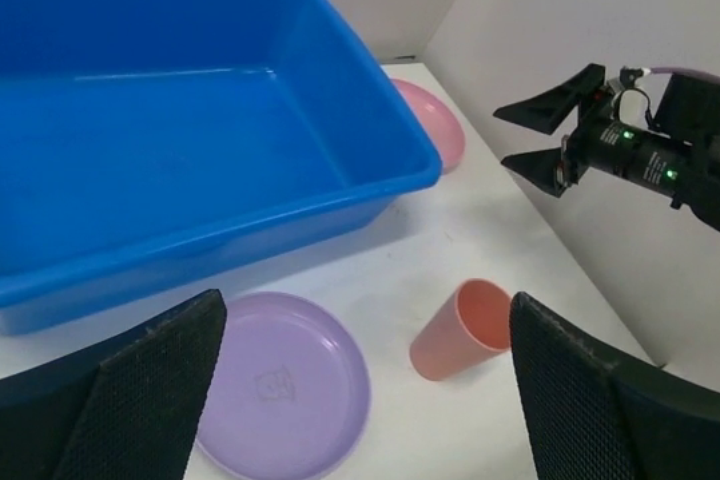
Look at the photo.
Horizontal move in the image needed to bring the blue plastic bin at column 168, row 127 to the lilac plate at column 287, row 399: right.
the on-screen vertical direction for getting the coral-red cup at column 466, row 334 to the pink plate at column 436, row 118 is up
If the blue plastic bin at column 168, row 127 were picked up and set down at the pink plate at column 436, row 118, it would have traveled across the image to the right.
